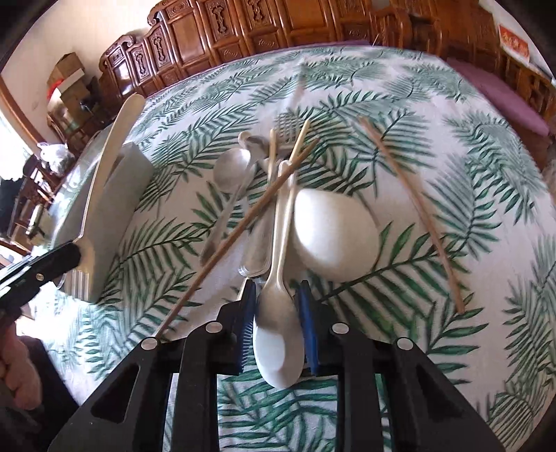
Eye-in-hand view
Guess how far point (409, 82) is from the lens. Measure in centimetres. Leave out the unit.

22.2

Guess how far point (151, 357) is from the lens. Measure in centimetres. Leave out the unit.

5.7

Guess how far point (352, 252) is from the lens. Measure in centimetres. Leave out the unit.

11.8

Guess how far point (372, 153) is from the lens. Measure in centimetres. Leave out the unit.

16.9

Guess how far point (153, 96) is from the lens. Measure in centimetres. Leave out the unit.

55.5

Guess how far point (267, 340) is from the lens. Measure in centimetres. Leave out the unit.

10.5

